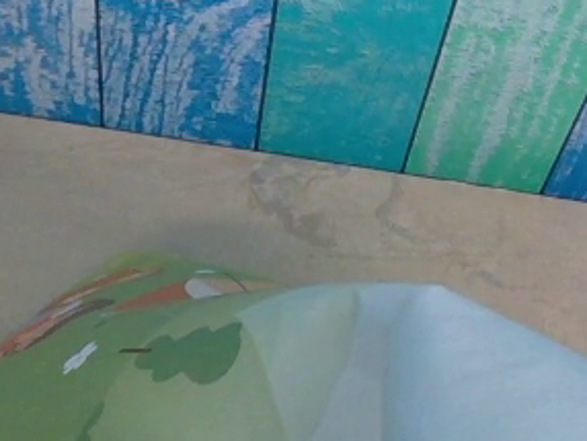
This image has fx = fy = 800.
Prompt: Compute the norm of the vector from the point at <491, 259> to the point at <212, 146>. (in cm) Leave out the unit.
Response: 18

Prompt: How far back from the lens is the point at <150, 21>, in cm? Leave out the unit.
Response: 46

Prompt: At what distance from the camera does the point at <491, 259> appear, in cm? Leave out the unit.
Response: 46

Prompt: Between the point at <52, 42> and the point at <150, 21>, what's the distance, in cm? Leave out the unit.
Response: 6

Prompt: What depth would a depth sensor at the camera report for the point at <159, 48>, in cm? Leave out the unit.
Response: 47

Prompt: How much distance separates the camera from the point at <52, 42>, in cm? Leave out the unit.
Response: 47

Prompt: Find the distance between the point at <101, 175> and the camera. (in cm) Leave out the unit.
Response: 46

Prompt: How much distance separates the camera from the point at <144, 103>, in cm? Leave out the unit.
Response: 50

